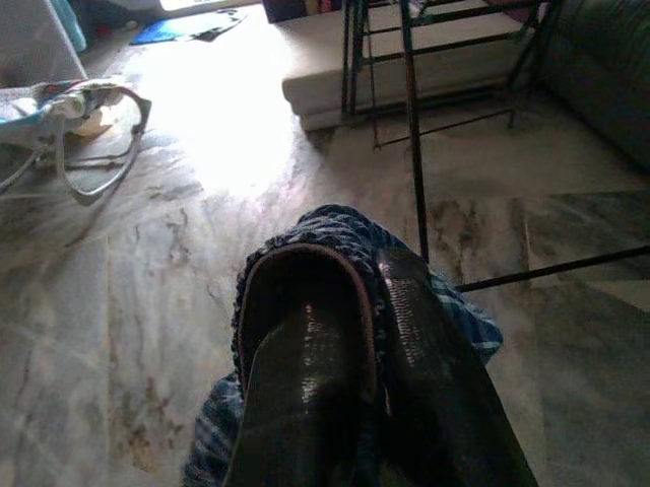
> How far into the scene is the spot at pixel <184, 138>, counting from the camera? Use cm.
I'd estimate 140.6 cm.
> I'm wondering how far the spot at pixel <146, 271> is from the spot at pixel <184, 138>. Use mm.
Around 596 mm, point to point.
